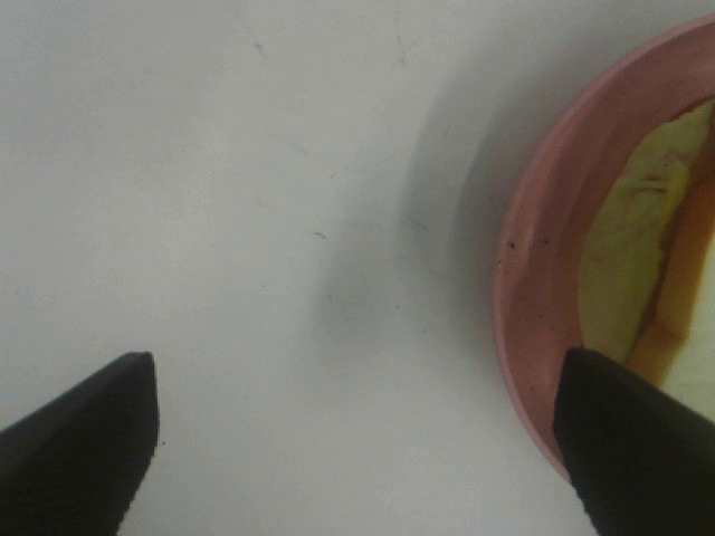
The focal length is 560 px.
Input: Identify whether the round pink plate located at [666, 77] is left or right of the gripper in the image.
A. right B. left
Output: A.
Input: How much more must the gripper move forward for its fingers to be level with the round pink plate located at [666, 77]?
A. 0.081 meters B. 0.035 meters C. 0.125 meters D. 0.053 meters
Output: C.
